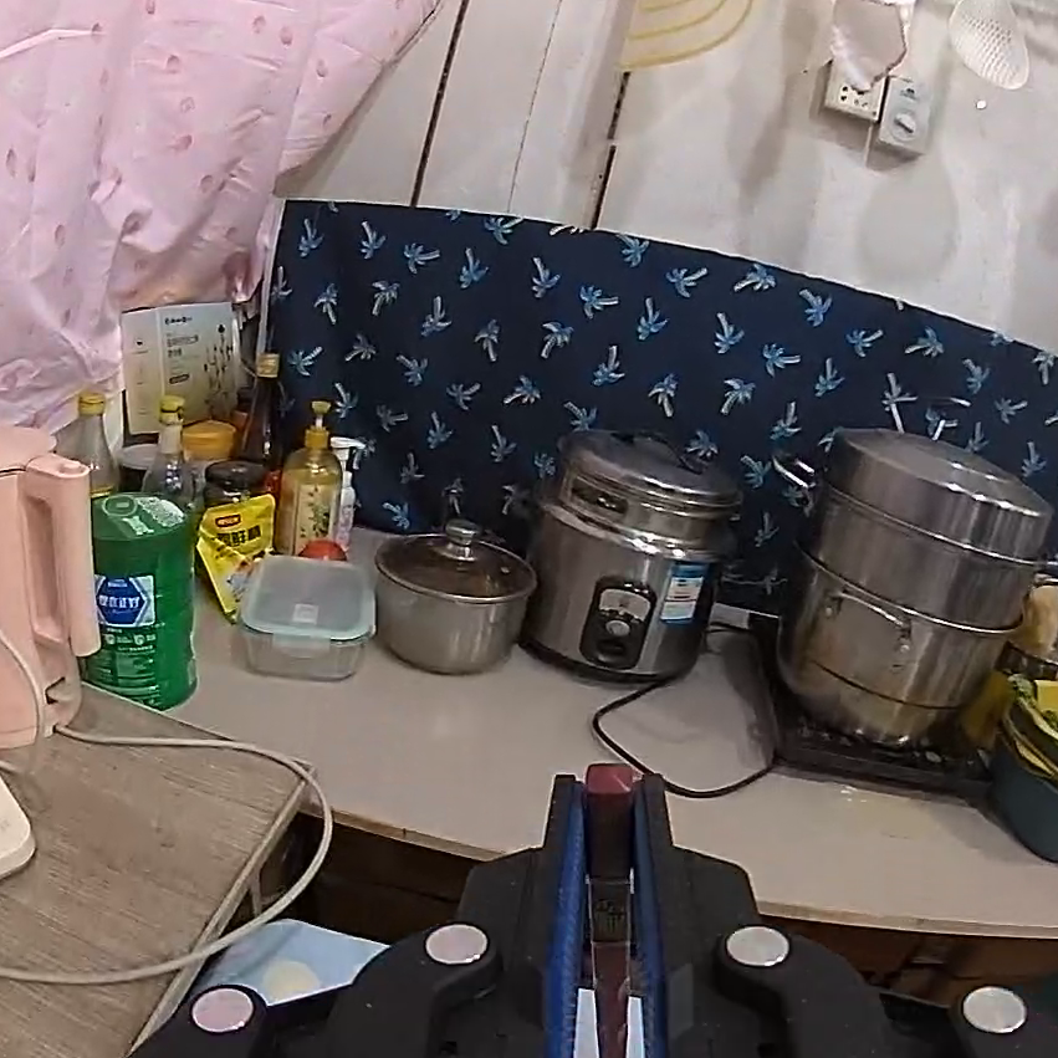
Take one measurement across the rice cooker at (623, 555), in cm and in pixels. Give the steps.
Actual size ≈ 22.0 cm
Edge pixels: (536, 528), (716, 585)
Size in the image = √((716 − 536)² + (585 − 528)²) = 189 px
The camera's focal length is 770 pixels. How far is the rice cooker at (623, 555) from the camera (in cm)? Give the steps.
Depth = focal length × actual size / size in the image = 770 × 22.0 / 189 = 89.6 cm
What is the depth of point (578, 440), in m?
0.882
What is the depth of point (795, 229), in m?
1.048
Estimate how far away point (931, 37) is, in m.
0.906
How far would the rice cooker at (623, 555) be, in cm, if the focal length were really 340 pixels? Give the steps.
Depth = focal length × actual size / size in the image = 340 × 22.0 / 189 = 39.6 cm
